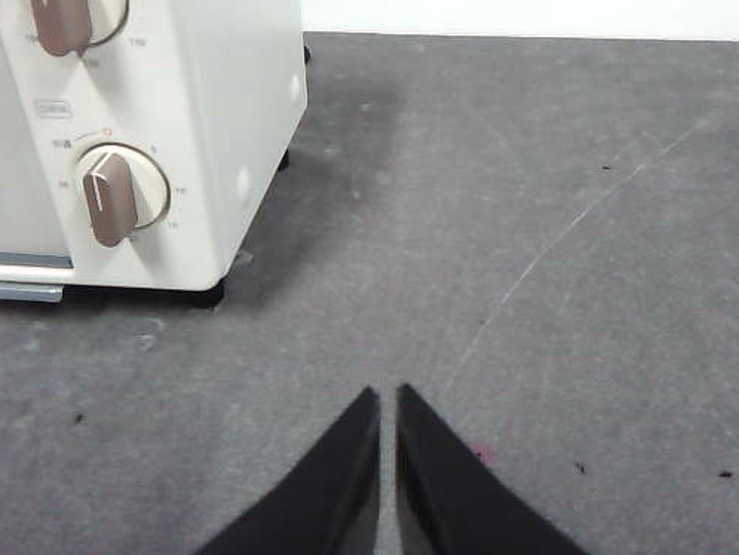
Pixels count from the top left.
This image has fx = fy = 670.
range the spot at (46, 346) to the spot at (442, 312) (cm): 18.1
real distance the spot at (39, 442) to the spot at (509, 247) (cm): 24.1
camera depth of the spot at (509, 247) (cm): 36.6
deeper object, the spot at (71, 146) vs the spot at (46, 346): spot at (46, 346)
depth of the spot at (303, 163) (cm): 44.7
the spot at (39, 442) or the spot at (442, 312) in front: spot at (39, 442)
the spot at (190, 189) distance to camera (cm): 26.3
